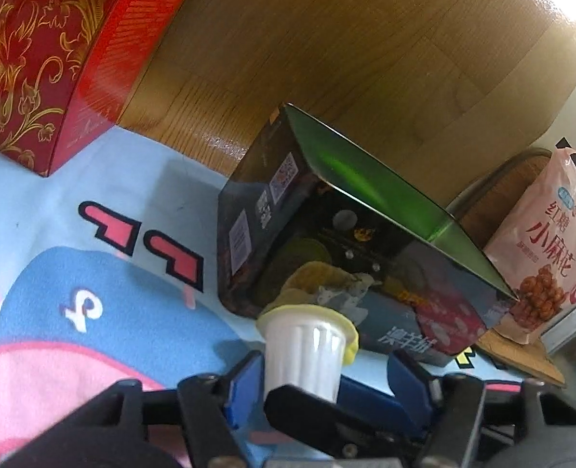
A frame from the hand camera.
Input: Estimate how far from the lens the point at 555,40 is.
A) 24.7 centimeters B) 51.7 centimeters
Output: A) 24.7 centimeters
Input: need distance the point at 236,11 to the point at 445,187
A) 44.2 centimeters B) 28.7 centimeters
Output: B) 28.7 centimeters
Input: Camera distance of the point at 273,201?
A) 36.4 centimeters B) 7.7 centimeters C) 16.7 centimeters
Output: C) 16.7 centimeters
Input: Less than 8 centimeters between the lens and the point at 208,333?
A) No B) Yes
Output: A) No
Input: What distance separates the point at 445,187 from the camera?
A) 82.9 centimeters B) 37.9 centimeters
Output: B) 37.9 centimeters
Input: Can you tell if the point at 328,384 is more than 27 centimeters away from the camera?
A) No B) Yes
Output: A) No
